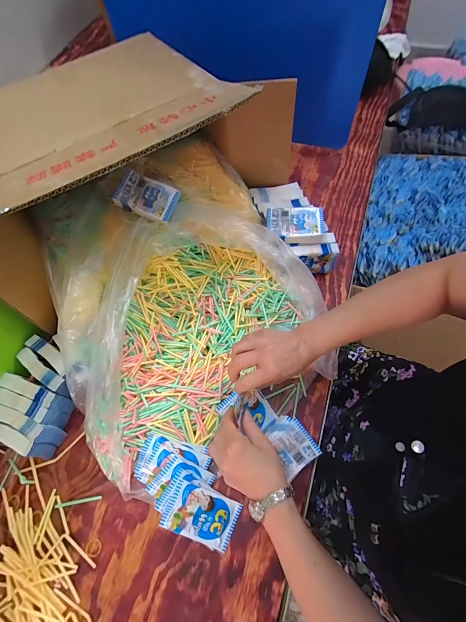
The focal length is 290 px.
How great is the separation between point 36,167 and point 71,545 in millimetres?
541

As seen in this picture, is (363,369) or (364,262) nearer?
(363,369)

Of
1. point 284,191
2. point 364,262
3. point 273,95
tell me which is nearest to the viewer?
point 273,95

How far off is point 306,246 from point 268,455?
368mm

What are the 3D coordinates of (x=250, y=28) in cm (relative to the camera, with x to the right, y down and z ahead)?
(3.9, -62.7, 64.7)

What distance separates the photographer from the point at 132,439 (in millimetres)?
465

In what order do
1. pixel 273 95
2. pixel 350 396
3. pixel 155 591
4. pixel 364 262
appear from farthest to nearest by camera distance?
pixel 364 262 → pixel 350 396 → pixel 273 95 → pixel 155 591

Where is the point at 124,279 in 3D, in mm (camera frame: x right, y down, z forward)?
(-174, -50, 468)

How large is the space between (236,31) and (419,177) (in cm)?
62.3

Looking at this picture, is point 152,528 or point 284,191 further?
point 284,191

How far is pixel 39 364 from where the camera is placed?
1.595 feet

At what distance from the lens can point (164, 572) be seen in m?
0.415

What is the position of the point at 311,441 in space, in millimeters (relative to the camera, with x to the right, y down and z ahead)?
(119, 198, 444)

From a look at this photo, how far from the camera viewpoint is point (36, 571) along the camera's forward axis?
41.2 centimetres

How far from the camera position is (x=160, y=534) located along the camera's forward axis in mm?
431

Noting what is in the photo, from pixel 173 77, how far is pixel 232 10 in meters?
0.290

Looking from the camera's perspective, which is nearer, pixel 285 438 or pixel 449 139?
pixel 285 438

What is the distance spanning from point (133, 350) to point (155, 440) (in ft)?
0.512

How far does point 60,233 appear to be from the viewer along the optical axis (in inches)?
20.90

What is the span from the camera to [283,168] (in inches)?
24.79

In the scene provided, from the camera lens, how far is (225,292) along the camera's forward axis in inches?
22.03

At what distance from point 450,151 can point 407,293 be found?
2.635ft

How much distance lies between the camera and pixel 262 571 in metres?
0.411
